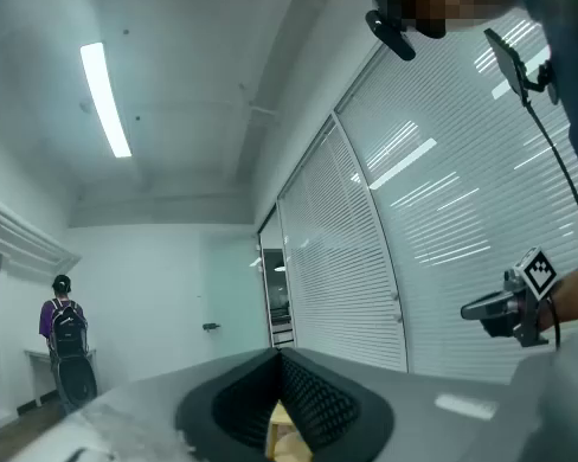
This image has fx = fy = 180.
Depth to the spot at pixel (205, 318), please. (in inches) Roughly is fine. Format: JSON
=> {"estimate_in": 77}
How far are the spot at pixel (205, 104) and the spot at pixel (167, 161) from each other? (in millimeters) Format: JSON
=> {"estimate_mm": 1103}
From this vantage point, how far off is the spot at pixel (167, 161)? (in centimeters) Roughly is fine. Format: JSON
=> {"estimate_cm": 229}
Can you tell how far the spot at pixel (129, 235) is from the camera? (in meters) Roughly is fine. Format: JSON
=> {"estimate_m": 1.96}
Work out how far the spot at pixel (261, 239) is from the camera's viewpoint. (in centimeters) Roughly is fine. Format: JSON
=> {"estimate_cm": 269}
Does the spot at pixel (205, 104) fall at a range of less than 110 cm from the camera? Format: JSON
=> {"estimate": false}
